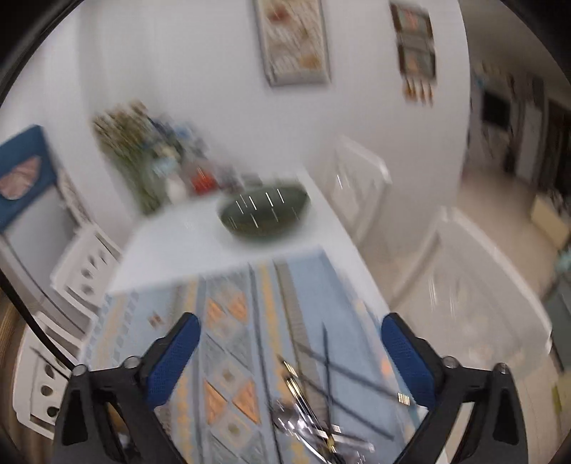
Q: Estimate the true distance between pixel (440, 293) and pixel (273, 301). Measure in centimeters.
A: About 35.9 cm.
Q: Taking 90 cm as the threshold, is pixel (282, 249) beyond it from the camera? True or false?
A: False.
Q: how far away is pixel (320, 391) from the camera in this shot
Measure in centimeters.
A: About 29.7 cm.
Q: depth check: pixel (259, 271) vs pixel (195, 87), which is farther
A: Pixel (195, 87).
